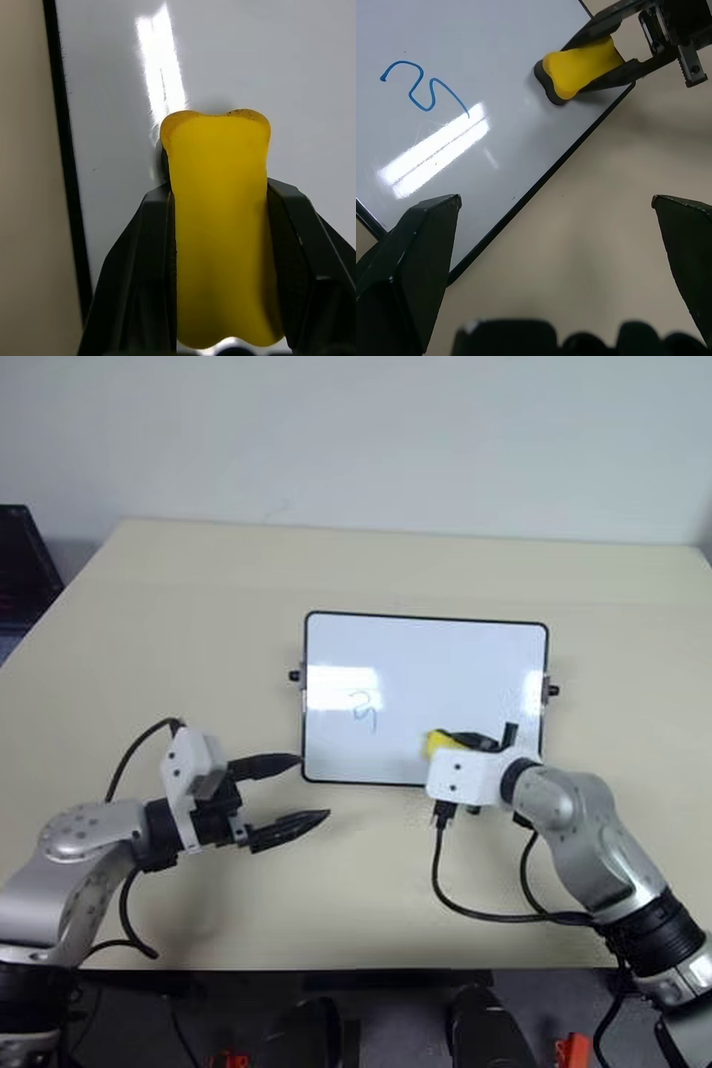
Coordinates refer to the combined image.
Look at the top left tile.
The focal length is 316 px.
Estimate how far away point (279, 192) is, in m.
0.08
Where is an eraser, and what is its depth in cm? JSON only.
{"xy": [217, 157], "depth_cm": 9.1}
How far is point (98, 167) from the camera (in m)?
0.12
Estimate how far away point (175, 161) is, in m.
0.09
